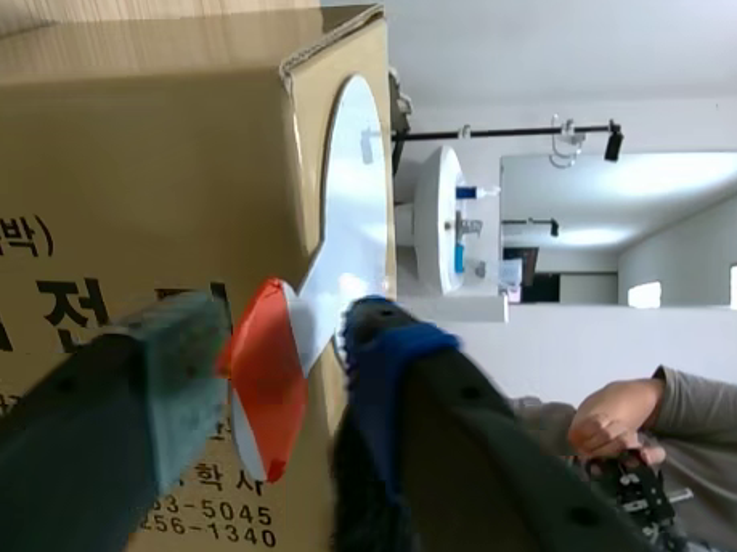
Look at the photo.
1. Depth estimate for pixel (696, 332), please.
7.3 ft
2. Are the camera and pixel (495, 432) separated by more than 0.2 ft?
Yes
3. Q: distance between pixel (90, 45) and pixel (696, 332)?
8.0 ft
4. Please estimate how far pixel (721, 246) lies from pixel (633, 275).
1.2 ft
5. How far from the camera would you say pixel (633, 275) is?
8.6 ft
6. What depth does the camera see pixel (90, 45) at?
0.5 ft
